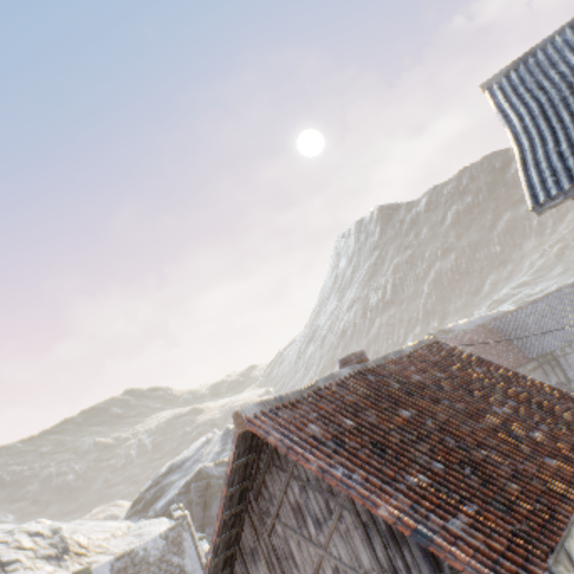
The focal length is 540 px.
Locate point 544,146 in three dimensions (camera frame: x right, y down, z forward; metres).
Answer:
(4.10, -2.31, 8.86)

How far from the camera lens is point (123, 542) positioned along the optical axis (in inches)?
1324

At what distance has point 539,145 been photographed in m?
8.93

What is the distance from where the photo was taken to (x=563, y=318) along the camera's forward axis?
114 feet

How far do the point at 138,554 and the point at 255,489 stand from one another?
1985 centimetres

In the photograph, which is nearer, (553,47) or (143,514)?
(553,47)

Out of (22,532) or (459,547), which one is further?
(22,532)

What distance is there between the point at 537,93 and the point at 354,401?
6425 mm

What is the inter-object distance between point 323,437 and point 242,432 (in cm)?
128

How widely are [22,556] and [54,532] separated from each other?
3.43 meters

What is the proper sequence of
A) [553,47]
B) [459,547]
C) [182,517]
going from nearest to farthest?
[459,547], [553,47], [182,517]

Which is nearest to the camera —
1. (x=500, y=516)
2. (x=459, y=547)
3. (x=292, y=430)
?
(x=459, y=547)

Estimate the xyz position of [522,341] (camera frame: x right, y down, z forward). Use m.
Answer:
(14.77, 3.21, 36.25)

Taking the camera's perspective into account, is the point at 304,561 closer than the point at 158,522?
Yes

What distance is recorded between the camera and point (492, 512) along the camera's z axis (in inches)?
312

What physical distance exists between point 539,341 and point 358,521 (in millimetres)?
30444

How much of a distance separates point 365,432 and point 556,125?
5.91 m

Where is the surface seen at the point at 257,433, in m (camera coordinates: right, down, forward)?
(-0.51, 2.21, 8.55)

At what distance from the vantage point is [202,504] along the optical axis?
126 feet

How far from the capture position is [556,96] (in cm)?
926

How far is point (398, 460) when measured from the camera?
866cm

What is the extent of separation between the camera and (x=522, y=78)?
10.3 metres

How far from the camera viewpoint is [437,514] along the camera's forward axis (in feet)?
24.8
